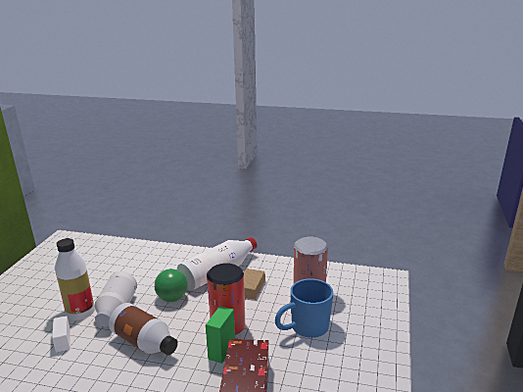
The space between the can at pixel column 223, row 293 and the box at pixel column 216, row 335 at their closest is 0.7 cm.
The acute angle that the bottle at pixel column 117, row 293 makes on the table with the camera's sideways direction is 86 deg.
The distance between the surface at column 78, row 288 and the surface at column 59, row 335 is 9.7 cm.
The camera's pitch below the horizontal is 25 deg.
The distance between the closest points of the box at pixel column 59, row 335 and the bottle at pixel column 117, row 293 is 4.9 cm.
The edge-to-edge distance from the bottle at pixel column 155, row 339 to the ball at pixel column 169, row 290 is 6.0 cm.
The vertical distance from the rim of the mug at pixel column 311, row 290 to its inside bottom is 7.6 cm.
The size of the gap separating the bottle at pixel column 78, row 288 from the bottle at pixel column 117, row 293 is 1.5 cm.
